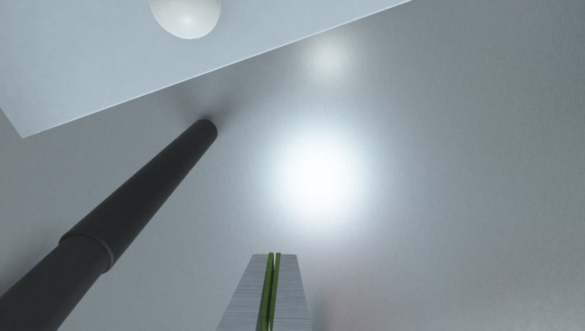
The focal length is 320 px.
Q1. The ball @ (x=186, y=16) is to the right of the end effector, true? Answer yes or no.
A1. no

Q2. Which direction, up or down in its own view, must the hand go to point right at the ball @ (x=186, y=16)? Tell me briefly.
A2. Looks like up.

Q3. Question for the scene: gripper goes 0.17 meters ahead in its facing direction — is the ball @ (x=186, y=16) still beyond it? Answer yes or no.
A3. yes

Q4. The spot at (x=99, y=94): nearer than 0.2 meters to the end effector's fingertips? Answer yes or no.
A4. no

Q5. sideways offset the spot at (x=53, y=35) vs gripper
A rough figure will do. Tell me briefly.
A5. That's 0.30 meters left.

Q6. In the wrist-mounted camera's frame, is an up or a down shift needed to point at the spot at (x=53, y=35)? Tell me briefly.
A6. In the picture, up.

